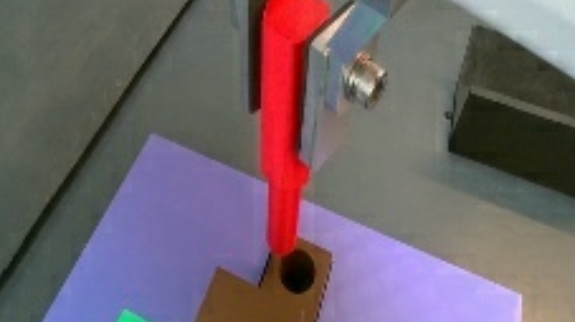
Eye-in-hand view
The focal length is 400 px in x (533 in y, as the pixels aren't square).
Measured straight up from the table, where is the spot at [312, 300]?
6.3 cm

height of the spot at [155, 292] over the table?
5.4 cm

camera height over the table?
24.6 cm

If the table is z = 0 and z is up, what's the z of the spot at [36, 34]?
5.9 cm

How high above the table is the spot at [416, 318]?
5.3 cm

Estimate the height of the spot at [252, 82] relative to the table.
15.2 cm

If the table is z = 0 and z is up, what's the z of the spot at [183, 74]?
0.0 cm

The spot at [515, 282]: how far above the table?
0.0 cm

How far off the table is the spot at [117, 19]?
3.4 cm

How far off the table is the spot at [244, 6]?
17.2 cm

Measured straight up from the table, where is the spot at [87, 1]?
5.2 cm

